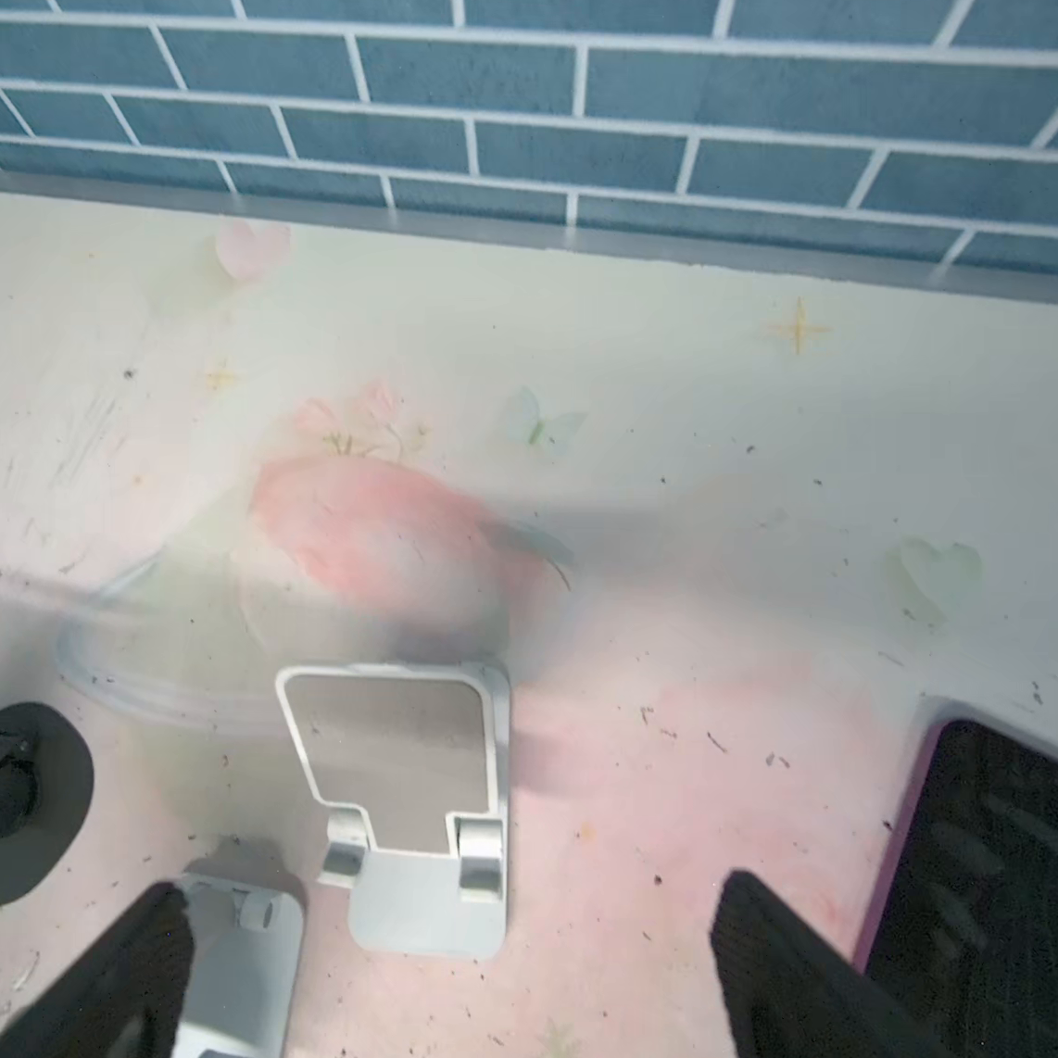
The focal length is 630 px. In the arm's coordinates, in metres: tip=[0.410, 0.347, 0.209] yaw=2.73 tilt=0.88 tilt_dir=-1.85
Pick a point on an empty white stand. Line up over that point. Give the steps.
Empty white stand: pixel (395, 769)
Going straight down, the gripper lands at: (496, 866)
Gap right in the image ≈ -0.029 m
Gap up in the image ≈ 0.028 m
Image right, in the arm's axes = (cos(yaw), sin(yaw)) = (cos(2.73), sin(2.73)) = (-0.916, 0.400)
Image up, in the arm's axes = (-sin(yaw), cos(yaw)) = (-0.400, -0.916)
Move = gap right × image right + gap up × image up = -0.029 × (-0.916, 0.400) + 0.028 × (-0.400, -0.916) = (0.015, -0.037) m
New position = tip + move = (0.410, 0.347) + (0.015, -0.037) = (0.425, 0.310) m
Length of the move = √(0.015² + (-0.037)²) = 0.040 m
Lined up before the move (within 0.02 m)? 0.040 ≥ 0.02, so no
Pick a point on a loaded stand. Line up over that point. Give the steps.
Loaded stand: pixel (244, 962)
Going straight down, the gripper lands at: (496, 866)
Gap right in the image ≈ -0.108 m
Gap up in the image ≈ -0.035 m
Image right, in the arm's axes = (cos(yaw), sin(yaw)) = (cos(2.73), sin(2.73)) = (-0.916, 0.400)
Image up, in the arm's axes = (-sin(yaw), cos(yaw)) = (-0.400, -0.916)
Move = gap right × image right + gap up × image up = -0.108 × (-0.916, 0.400) + (-0.035) × (-0.400, -0.916) = (0.113, -0.011) m
New position = tip + move = (0.410, 0.347) + (0.113, -0.011) = (0.523, 0.336) m
Length of the move = √(0.113² + (-0.011)²) = 0.114 m
Lined up before the move (within 0.02 m)? 0.114 ≥ 0.02, so no
